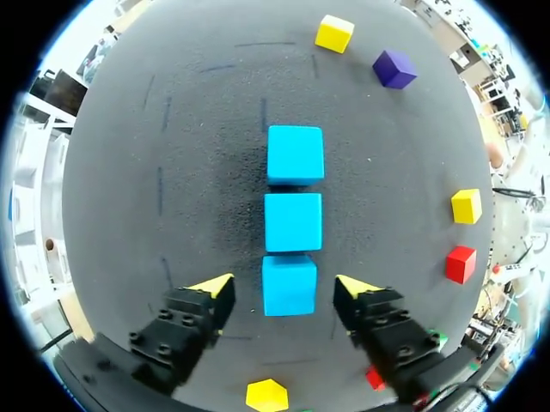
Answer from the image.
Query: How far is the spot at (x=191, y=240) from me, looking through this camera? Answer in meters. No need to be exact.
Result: 0.12 meters.
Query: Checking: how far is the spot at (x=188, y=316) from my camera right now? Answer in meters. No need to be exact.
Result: 0.06 meters.
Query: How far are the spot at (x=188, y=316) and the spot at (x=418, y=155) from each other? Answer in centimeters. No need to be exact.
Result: 21 centimeters.
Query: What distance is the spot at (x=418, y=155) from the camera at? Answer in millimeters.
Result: 131 millimeters.
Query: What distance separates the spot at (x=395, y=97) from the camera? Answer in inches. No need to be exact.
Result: 5 inches.
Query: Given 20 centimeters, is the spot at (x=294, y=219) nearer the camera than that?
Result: Yes.
